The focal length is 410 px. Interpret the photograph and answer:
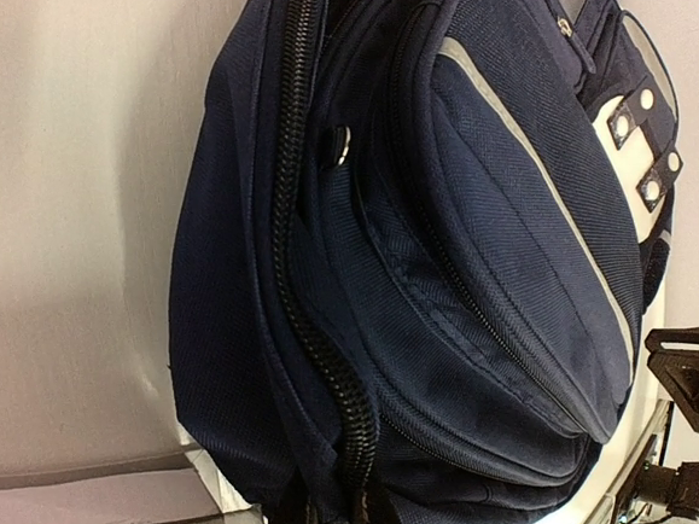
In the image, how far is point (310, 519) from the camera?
68 millimetres

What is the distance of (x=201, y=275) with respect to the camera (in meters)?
0.096

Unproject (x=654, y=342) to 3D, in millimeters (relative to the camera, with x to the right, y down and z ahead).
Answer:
(249, 65, 267)

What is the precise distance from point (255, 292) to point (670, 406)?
2.807 feet

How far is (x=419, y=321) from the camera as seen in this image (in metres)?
0.107

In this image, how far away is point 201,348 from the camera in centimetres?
9.7

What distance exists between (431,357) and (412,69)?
0.077 m

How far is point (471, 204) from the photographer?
0.105 metres

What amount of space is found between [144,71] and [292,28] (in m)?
0.064

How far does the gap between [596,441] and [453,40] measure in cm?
19.1

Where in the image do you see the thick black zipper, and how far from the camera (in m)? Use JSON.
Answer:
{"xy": [285, 262], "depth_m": 0.086}

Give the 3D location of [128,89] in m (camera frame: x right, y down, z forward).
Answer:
(-0.072, -0.057, 0.113)

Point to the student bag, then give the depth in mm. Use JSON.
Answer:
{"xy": [447, 284], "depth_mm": 107}

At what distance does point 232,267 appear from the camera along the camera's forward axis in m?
0.094

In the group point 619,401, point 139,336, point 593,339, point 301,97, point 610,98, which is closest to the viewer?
point 301,97

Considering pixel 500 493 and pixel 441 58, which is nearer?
pixel 441 58

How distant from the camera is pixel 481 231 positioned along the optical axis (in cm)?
10.6

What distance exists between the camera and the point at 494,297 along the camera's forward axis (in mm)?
109

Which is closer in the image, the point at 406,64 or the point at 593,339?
the point at 406,64
